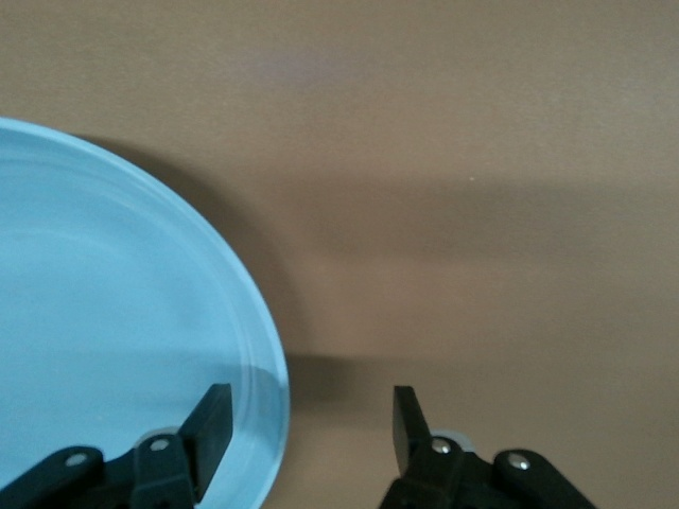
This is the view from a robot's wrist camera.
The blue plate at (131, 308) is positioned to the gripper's left.
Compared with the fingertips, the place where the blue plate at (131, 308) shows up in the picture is higher.
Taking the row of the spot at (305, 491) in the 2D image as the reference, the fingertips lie above it.
